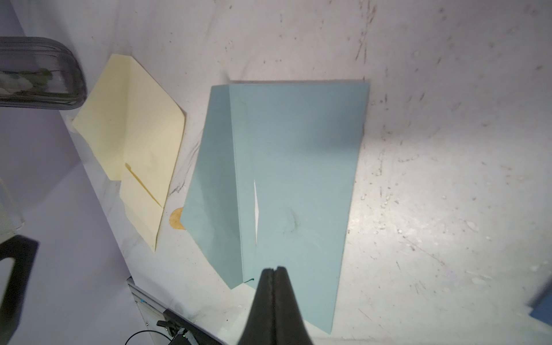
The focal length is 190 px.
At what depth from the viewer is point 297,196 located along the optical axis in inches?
6.73

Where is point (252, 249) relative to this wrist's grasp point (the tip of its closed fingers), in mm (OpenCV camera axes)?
(-24, 37, 128)

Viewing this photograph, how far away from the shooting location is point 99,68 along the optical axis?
28.8cm

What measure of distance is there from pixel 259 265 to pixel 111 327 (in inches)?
25.74

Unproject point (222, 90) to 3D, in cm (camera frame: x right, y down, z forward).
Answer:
(-4.5, -6.4, 17.0)

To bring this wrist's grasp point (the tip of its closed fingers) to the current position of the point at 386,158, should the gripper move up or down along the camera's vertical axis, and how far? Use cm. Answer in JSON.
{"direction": "up", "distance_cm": 5.7}

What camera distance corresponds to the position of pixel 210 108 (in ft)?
0.549

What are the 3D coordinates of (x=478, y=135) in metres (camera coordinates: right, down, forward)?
(0.108, -0.016, 0.101)

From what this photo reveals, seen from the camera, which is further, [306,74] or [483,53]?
[306,74]

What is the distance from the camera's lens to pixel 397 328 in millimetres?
158

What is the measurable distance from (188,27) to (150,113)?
0.398 feet

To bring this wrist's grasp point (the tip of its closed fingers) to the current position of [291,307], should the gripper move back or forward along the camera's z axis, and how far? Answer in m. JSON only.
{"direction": "back", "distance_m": 0.026}

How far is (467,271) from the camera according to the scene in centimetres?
12.1

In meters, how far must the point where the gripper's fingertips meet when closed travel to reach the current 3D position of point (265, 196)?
0.098

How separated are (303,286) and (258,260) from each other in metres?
0.055

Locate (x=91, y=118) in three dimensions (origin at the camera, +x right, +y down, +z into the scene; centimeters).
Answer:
(-24.3, -6.3, 25.9)

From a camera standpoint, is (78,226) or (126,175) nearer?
(126,175)

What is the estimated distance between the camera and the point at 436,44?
9.9 centimetres

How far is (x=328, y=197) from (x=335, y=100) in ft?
0.226

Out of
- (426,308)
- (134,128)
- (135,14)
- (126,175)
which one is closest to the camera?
(426,308)

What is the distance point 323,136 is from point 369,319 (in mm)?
155

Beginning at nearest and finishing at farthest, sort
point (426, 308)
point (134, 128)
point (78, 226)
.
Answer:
point (426, 308)
point (134, 128)
point (78, 226)

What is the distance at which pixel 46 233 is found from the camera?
0.455 meters

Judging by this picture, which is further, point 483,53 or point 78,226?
point 78,226

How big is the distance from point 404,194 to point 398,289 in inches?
2.92

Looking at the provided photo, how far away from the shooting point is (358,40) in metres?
0.115

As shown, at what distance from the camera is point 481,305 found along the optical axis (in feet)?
0.402
